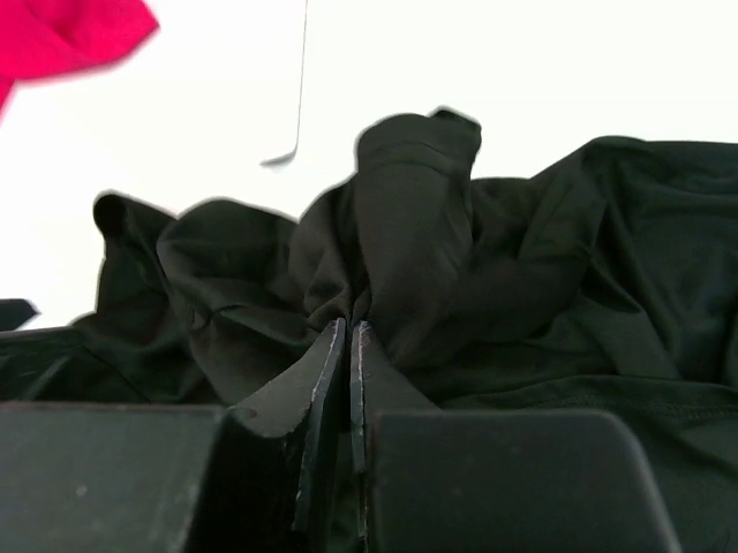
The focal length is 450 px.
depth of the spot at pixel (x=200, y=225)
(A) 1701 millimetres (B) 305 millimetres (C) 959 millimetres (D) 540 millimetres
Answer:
B
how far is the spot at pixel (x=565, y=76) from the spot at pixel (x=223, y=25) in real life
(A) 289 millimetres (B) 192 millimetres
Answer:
A
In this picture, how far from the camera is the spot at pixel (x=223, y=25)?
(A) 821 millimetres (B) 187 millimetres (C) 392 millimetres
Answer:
C
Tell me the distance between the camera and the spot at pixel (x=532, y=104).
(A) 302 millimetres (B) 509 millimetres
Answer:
A
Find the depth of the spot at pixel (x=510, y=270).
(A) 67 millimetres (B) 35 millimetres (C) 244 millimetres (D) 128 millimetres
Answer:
C
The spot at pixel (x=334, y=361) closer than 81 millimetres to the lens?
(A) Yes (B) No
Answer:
B
